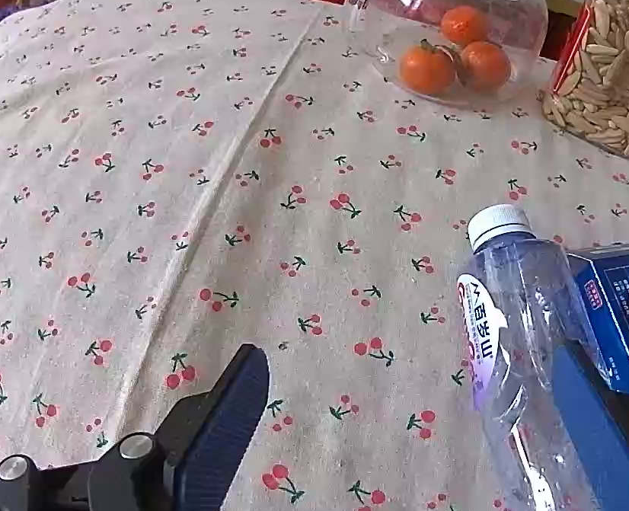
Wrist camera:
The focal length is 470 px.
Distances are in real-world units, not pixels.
How far from point 33,429 is point 338,220? Answer: 199 millimetres.
Work out how far point 381,479 is from the camera's viewpoint. Answer: 186 millimetres.
please estimate depth for point 477,295 Answer: 197 millimetres.
